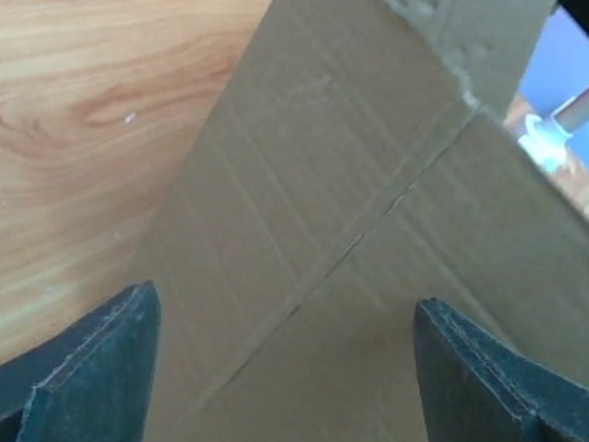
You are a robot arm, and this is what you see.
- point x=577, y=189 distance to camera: 68.6 cm
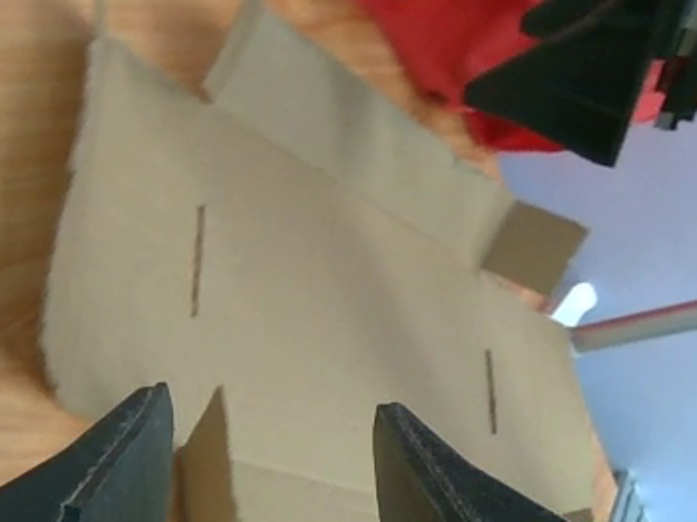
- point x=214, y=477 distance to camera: 30.4 cm
